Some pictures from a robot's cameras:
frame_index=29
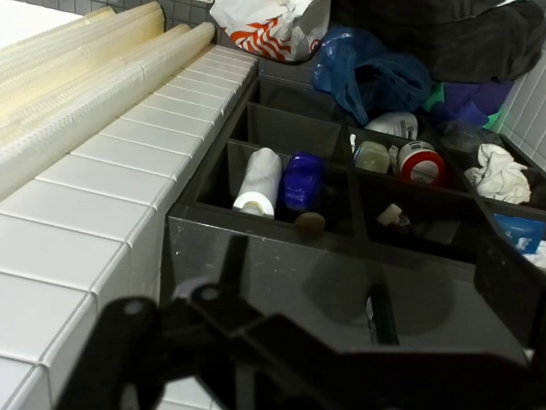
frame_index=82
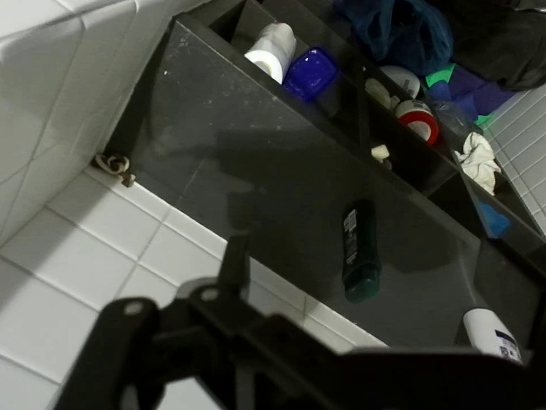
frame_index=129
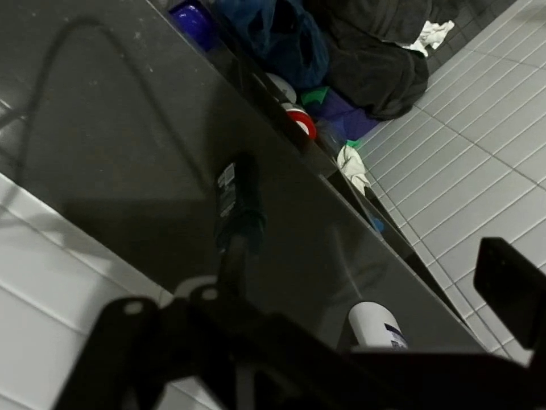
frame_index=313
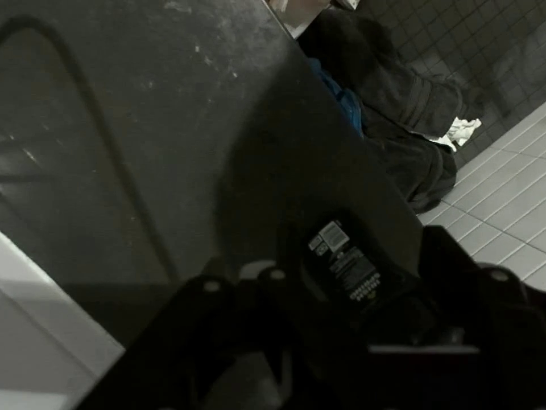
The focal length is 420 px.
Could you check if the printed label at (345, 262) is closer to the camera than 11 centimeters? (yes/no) No
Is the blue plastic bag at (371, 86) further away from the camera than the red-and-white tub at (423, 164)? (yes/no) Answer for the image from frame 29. Yes
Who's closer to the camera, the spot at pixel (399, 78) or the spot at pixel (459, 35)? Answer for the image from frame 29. The spot at pixel (399, 78) is closest.
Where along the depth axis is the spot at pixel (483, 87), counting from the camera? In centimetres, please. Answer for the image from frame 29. The depth is 127.9 centimeters.
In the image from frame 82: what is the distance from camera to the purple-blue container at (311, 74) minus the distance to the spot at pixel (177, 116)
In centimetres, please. My estimate is 22.9 centimeters.
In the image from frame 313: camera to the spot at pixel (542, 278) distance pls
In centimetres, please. It's 76.1 centimeters away.
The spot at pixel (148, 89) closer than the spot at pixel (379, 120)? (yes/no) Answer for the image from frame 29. Yes
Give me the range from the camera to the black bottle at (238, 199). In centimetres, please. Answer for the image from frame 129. I'd estimate 32.3 centimeters.
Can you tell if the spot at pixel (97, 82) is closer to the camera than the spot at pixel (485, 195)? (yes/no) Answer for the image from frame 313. Yes
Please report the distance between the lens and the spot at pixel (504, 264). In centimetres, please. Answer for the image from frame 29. Maybe 13.9 centimeters.
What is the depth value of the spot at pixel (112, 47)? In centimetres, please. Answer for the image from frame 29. It's about 96.4 centimeters away.
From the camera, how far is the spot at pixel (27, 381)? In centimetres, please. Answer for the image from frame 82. About 34.7 centimeters.
